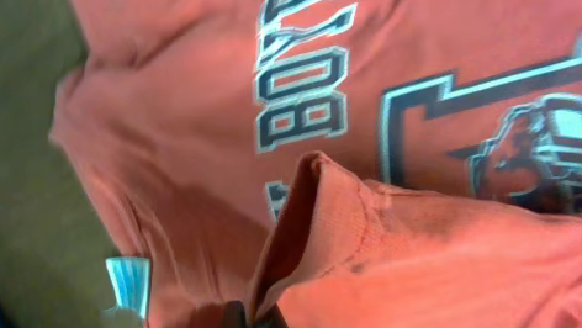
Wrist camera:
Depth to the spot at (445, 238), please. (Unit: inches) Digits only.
5.9
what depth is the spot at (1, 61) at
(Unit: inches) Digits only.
9.3
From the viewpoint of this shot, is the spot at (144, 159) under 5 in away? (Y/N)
N
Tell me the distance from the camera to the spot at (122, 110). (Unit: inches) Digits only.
8.3
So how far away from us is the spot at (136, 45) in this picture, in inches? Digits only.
8.2
